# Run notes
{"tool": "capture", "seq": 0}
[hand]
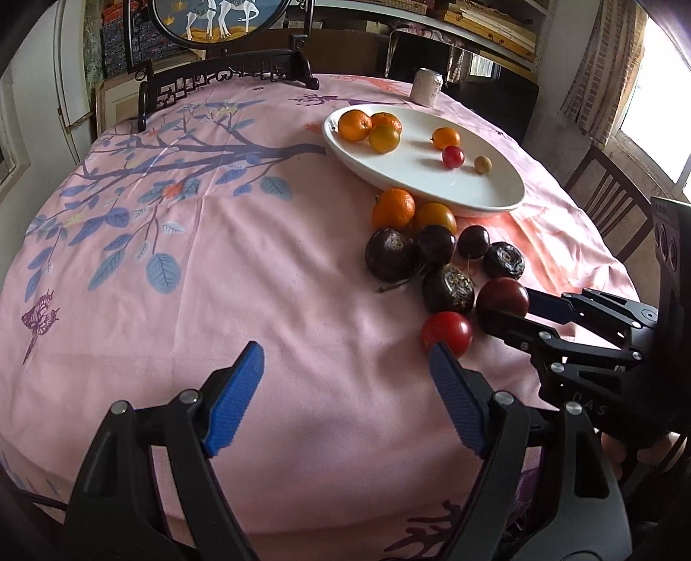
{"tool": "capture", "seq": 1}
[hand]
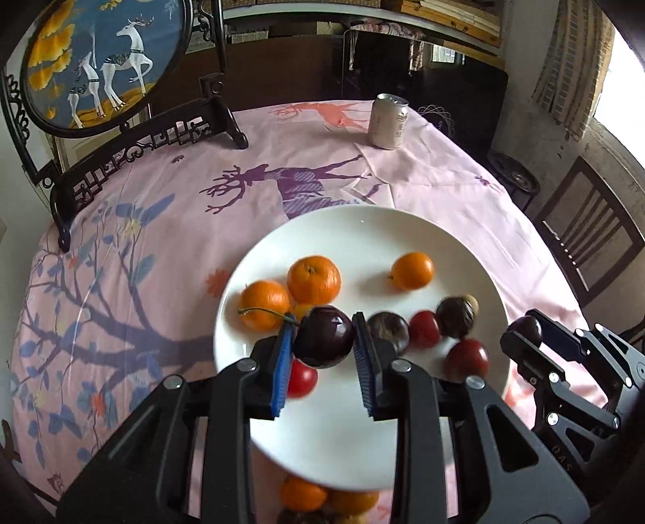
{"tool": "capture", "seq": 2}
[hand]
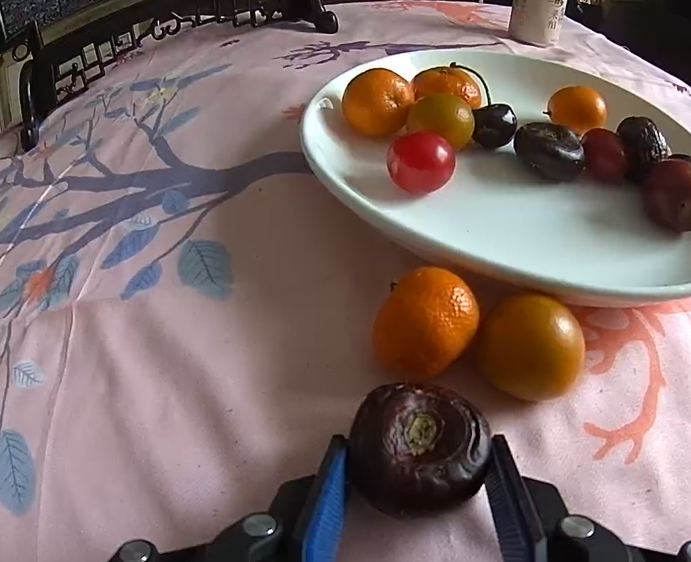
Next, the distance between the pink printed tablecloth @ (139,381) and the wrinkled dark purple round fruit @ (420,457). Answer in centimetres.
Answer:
11.3 centimetres
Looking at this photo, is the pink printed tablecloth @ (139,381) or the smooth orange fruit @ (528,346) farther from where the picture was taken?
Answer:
the pink printed tablecloth
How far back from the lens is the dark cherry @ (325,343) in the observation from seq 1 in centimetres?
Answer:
10.4 centimetres
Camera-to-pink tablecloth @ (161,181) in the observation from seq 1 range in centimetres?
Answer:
32.6 centimetres
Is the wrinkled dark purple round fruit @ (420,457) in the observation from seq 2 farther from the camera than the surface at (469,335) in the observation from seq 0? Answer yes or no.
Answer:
no
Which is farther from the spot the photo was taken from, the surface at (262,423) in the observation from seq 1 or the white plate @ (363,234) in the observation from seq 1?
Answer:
the white plate @ (363,234) in the observation from seq 1
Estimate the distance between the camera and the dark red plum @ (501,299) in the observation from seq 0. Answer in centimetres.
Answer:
15.5 centimetres
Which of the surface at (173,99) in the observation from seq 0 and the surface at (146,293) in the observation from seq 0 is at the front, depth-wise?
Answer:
the surface at (146,293) in the observation from seq 0
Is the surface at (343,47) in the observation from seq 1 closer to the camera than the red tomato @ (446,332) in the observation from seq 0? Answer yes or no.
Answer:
no
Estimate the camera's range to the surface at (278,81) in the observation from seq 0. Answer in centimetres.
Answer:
49.2 centimetres
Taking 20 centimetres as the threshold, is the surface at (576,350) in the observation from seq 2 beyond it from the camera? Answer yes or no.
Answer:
no
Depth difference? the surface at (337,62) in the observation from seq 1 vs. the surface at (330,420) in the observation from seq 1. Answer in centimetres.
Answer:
63.7 centimetres
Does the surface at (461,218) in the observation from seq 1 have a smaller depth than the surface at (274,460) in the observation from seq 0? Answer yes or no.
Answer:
no
